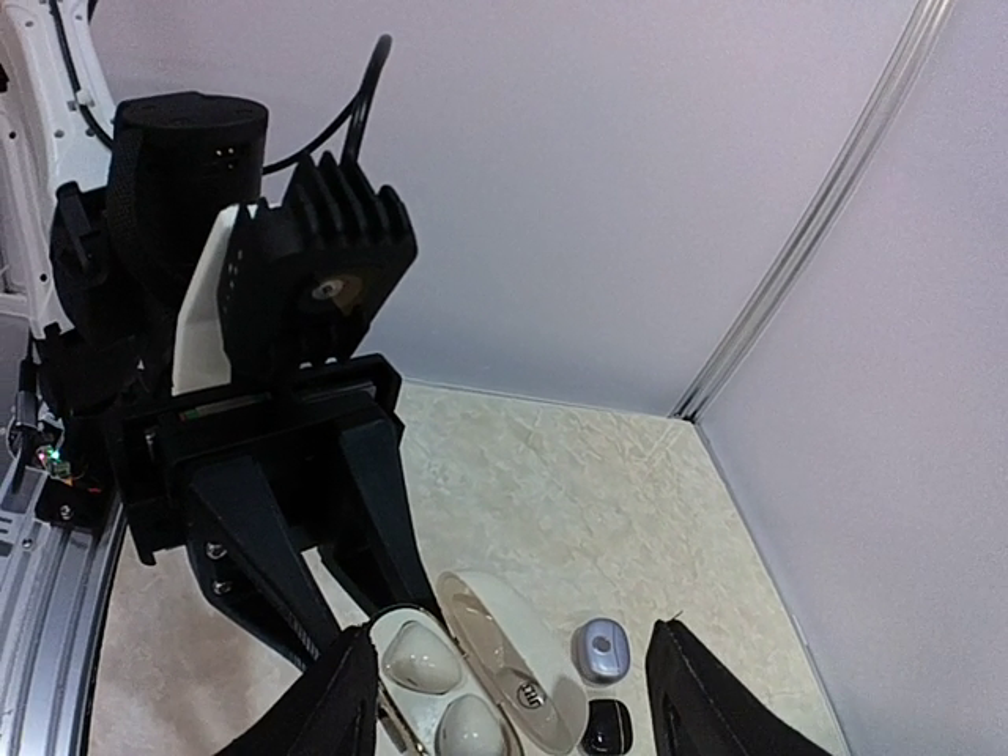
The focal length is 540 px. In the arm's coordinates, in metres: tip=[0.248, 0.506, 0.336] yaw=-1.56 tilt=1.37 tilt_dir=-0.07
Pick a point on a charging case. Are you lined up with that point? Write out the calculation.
Charging case: pixel (523, 673)
Spot straight below the gripper: (480, 685)
Offset right in the picture ≈ 0.010 m
Offset up in the picture ≈ 0.004 m
Picture right, in the arm's axes = (cos(yaw), sin(yaw)) = (cos(-1.56), sin(-1.56)) = (0.011, -1.000)
Picture up, in the arm's axes = (-sin(yaw), cos(yaw)) = (1.000, 0.011)
Move = offset right · picture right + offset up · picture up = 0.010 · (0.011, -1.000) + 0.004 · (1.000, 0.011) = (0.004, -0.010) m
Target = tip + move = (0.248, 0.506) + (0.004, -0.010) = (0.252, 0.496) m
Length of the move = √(0.004² + (-0.010)²) = 0.011 m
Lined up (within 0.02 m)? 0.011 < 0.02, so yes
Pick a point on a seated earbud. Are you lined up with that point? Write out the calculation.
Seated earbud: pixel (421, 662)
Spot straight below the gripper: (480, 685)
Offset right in the picture ≈ -0.013 m
Offset up in the picture ≈ 0.004 m
Picture right, in the arm's axes = (cos(yaw), sin(yaw)) = (cos(-1.56), sin(-1.56)) = (0.011, -1.000)
Picture up, in the arm's axes = (-sin(yaw), cos(yaw)) = (1.000, 0.011)
Move = offset right · picture right + offset up · picture up = -0.013 · (0.011, -1.000) + 0.004 · (1.000, 0.011) = (0.004, 0.013) m
Target = tip + move = (0.248, 0.506) + (0.004, 0.013) = (0.252, 0.519) m
Length of the move = √(0.004² + 0.013²) = 0.014 m
Lined up (within 0.02 m)? 0.014 < 0.02, so yes
